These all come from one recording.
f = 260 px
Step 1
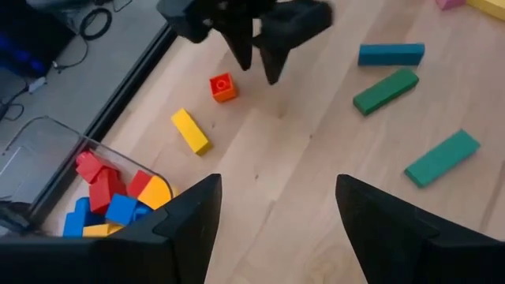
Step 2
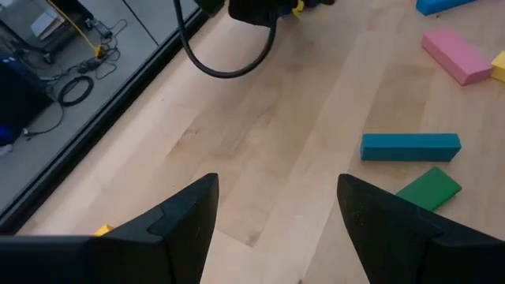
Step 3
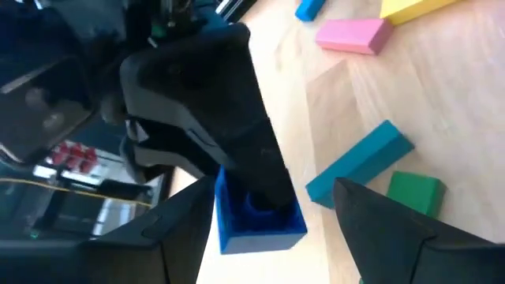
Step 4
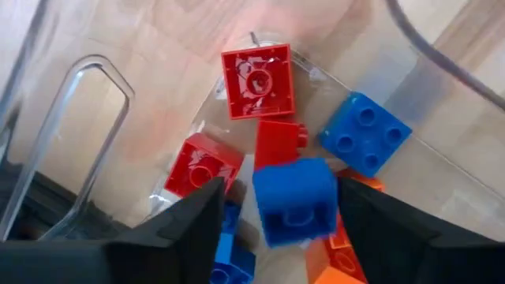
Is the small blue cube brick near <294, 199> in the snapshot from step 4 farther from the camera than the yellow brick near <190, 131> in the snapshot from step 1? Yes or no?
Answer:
no
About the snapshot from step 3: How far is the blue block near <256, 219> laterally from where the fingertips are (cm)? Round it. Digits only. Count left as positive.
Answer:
1
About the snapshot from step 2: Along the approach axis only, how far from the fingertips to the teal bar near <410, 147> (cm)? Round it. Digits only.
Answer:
10
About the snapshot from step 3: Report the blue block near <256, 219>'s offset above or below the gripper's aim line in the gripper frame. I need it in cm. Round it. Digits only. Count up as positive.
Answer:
-1
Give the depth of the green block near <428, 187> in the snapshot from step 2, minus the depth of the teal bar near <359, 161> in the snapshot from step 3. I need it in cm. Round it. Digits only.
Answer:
3
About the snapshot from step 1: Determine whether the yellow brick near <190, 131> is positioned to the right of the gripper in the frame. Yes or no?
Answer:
no
